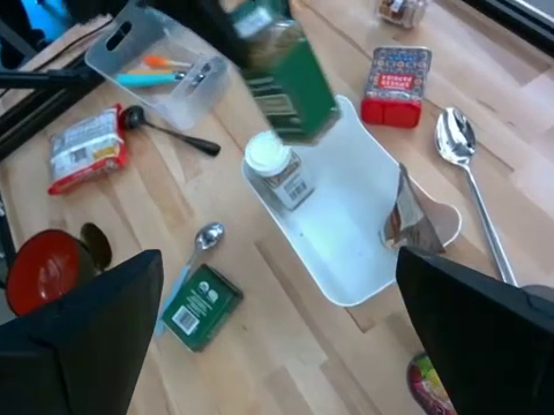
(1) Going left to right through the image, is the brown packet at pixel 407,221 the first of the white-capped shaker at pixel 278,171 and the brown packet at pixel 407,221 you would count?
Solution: No
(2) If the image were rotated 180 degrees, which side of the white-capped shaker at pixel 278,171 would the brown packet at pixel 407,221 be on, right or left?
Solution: Left
